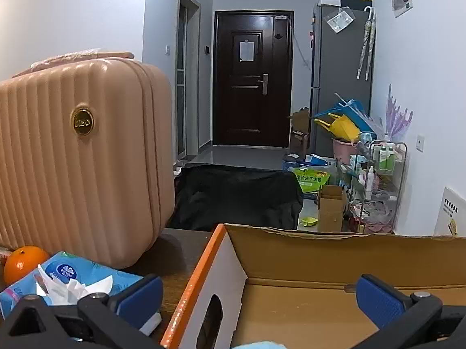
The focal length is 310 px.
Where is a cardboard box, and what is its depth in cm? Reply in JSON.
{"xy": [330, 201], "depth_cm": 195.1}
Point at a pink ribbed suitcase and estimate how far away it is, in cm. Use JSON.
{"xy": [66, 146], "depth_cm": 25.3}
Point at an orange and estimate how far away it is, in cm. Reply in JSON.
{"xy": [23, 260], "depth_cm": 24.1}
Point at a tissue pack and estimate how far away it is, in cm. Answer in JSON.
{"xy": [64, 265], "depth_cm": 24.9}
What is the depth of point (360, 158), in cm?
200.2
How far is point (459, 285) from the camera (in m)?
0.300
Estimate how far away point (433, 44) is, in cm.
126.4
